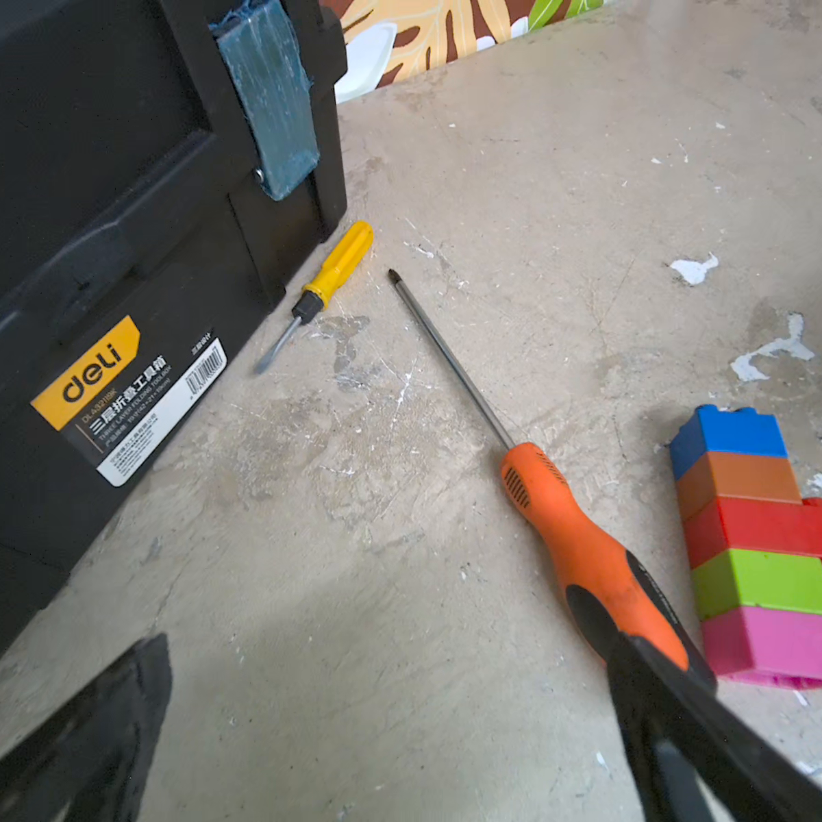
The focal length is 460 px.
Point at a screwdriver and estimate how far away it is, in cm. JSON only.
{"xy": [342, 261], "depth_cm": 29.7}
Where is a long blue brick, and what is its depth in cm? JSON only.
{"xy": [730, 432], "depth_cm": 19.5}
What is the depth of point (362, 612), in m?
0.201
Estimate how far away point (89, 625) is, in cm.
20.8
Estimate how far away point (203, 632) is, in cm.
20.2
